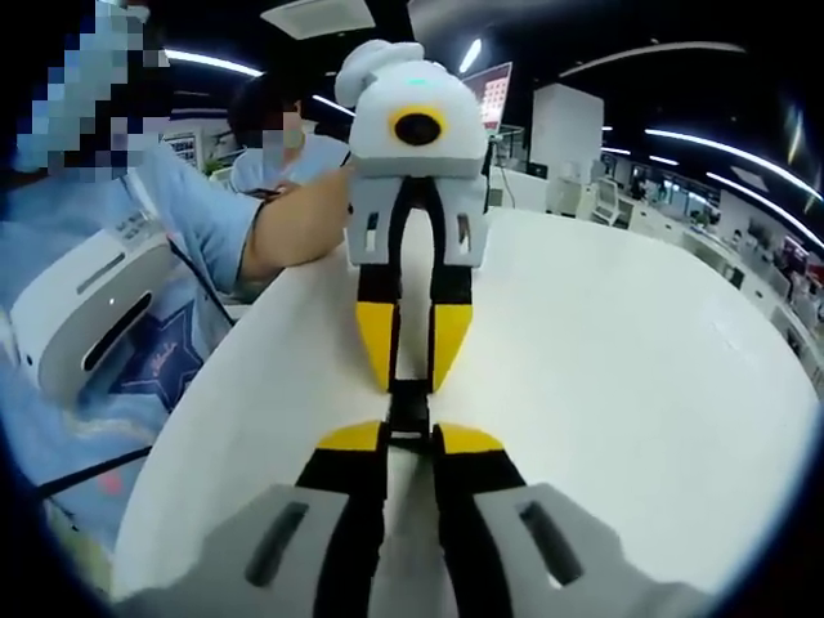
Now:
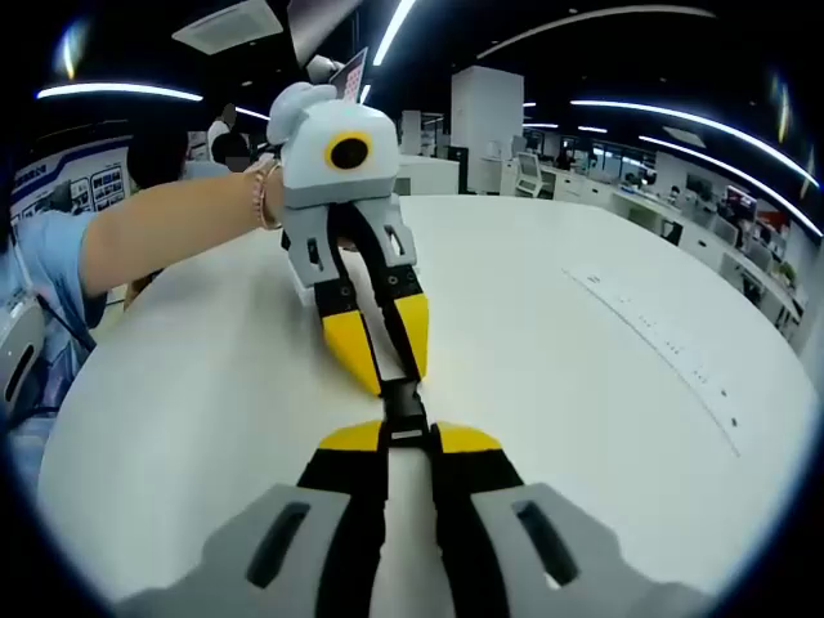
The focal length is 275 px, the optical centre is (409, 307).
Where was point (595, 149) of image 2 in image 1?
[665, 181]
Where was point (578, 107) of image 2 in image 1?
[652, 136]
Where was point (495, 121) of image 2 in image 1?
[573, 142]
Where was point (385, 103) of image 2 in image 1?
hidden
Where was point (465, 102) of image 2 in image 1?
[546, 119]
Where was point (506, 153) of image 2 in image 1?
[585, 177]
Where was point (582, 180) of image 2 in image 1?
[656, 215]
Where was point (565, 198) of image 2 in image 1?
[639, 231]
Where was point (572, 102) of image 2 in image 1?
[646, 131]
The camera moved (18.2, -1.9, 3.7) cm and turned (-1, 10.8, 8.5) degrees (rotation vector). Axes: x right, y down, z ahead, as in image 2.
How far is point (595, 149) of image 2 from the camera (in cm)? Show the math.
Same point in image 1: (665, 181)
Lens distortion: too large to triangulate
Estimated depth ≈ 323.9 cm
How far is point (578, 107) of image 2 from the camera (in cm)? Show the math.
Same point in image 1: (652, 136)
Lens distortion: too large to triangulate
Estimated depth ≈ 305.2 cm
